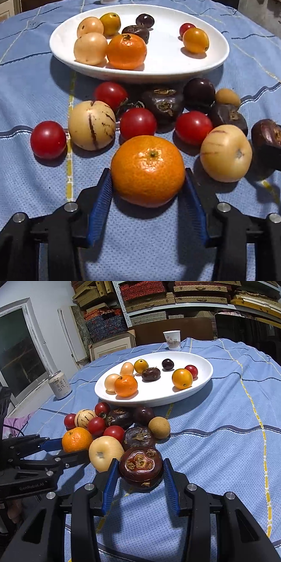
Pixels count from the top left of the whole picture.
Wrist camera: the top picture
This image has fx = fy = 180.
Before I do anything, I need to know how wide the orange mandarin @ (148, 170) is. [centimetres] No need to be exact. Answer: About 5 centimetres, judging by the image.
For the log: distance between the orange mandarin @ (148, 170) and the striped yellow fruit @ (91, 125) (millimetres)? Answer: Somewhere around 55 millimetres.
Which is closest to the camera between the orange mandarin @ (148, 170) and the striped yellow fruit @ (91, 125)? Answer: The orange mandarin, it seems.
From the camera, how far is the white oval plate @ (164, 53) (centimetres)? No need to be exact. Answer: It's 23 centimetres away.
